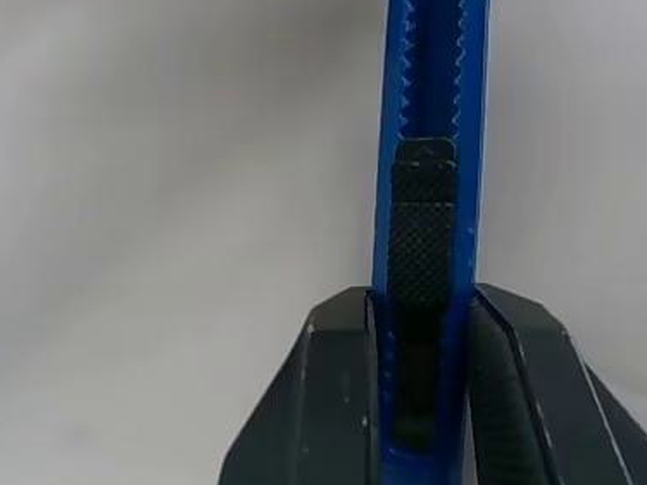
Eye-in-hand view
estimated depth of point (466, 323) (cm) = 8.9
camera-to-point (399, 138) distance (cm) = 9.1
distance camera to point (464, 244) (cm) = 8.9
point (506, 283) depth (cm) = 9.8
